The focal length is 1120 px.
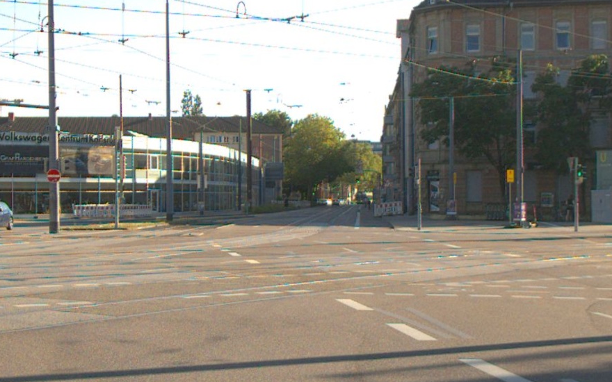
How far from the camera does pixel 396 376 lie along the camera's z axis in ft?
34.6

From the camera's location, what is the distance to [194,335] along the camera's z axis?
1293cm

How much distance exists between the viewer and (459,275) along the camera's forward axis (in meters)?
22.7

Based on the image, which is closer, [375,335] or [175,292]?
[375,335]

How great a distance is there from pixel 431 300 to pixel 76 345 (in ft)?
24.2

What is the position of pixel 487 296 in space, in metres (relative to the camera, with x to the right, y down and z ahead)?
(2.88, 1.63, 18.48)

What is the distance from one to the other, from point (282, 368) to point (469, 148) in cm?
7136

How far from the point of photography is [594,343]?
13349 mm

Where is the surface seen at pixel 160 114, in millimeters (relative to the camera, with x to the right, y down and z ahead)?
(-7991, -4001, 61550)

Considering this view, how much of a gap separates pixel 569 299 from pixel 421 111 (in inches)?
2415

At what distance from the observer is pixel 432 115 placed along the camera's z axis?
7874 cm

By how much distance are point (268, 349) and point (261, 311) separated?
3408 mm

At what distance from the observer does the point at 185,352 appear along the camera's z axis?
1153cm

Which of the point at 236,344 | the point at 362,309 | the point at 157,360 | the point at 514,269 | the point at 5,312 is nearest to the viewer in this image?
the point at 157,360

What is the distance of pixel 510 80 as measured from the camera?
251ft

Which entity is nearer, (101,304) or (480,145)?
(101,304)

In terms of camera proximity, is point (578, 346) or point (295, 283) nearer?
point (578, 346)

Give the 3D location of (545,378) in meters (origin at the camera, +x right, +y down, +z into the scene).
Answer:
(2.20, 1.66, 10.73)

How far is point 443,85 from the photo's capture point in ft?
258

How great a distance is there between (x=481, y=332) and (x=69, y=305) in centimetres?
588

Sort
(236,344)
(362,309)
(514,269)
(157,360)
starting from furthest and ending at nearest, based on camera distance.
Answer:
(514,269), (362,309), (236,344), (157,360)

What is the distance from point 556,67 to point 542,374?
69225 mm

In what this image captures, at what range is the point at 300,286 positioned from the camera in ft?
64.6
